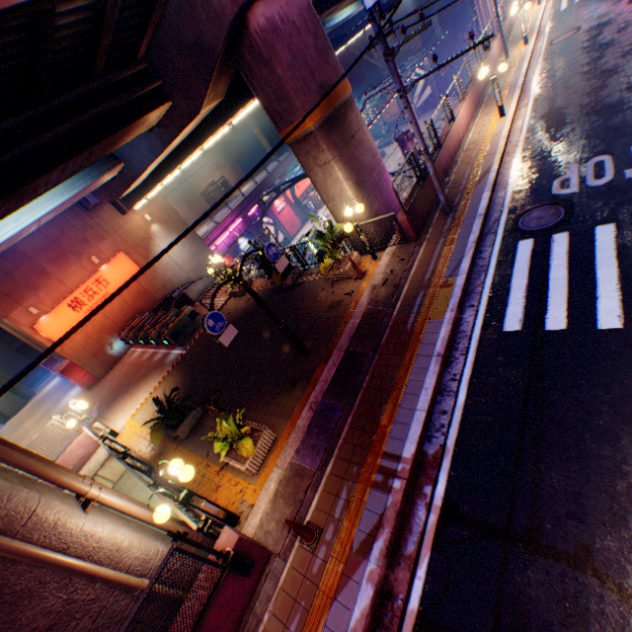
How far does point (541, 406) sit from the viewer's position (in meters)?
5.48

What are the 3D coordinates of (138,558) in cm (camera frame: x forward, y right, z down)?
(577, -324, 443)

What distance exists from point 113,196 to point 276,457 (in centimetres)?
1713

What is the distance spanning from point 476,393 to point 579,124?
10.9 m

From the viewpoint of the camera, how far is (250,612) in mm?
5527

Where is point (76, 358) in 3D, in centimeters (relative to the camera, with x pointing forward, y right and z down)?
(1909, -1447, 260)

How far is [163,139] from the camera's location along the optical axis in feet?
40.5

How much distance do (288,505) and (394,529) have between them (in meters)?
2.23

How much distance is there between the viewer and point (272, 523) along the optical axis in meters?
6.35

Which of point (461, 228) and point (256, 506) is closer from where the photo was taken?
point (256, 506)

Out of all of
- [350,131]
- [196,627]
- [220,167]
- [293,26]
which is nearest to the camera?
[196,627]

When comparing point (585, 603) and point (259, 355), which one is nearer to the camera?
point (585, 603)

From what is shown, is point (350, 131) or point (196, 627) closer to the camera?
point (196, 627)

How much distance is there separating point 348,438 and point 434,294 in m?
4.46

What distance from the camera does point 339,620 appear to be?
4.79 metres

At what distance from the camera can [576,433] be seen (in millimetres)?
4949

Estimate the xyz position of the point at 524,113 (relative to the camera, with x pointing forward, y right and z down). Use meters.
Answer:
(13.76, 9.09, -8.84)

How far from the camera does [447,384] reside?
6.74 m

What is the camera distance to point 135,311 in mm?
21562

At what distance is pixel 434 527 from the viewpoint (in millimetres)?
5121

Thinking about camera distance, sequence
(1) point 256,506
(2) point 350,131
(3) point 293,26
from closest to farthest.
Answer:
(1) point 256,506 < (3) point 293,26 < (2) point 350,131

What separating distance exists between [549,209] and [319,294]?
737 centimetres

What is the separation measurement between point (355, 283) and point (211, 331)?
17.9 feet
